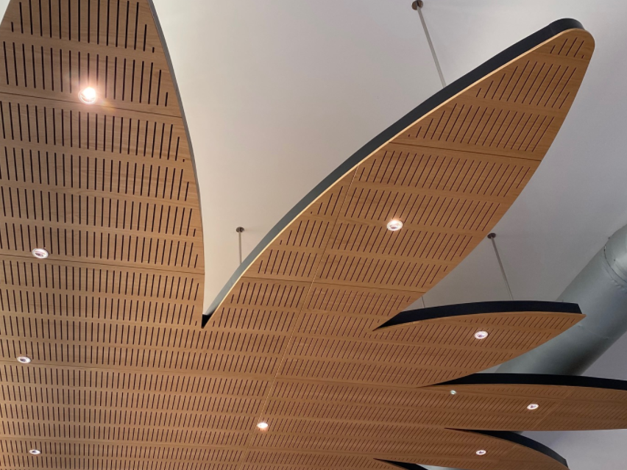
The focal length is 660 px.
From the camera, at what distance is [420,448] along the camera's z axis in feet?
28.6

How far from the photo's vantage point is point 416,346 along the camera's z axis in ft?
22.8

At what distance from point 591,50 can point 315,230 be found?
240 centimetres

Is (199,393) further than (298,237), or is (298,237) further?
(199,393)

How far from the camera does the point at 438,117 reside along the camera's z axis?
4786mm

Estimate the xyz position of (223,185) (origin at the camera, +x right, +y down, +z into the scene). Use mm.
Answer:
(-968, -528, 7012)

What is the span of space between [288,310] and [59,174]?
8.18ft

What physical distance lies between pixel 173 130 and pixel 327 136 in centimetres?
231

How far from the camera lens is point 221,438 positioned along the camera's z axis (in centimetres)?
795

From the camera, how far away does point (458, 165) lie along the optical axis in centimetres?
519

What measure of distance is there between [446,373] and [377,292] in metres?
1.72

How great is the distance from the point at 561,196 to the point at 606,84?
1489 mm

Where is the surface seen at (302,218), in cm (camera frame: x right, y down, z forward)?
(-10, -13, 540)

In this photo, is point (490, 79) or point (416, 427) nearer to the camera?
point (490, 79)

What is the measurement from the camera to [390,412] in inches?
311

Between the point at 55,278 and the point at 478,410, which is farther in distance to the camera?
the point at 478,410

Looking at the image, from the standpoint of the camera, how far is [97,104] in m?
4.47

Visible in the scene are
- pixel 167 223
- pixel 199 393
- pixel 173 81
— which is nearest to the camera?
pixel 173 81

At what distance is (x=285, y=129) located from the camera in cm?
657

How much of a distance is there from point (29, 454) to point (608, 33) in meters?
7.72

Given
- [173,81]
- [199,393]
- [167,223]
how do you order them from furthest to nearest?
[199,393]
[167,223]
[173,81]

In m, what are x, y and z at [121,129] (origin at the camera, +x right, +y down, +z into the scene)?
(-1.38, -0.76, 4.64)

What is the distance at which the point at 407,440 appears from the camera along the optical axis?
849 cm
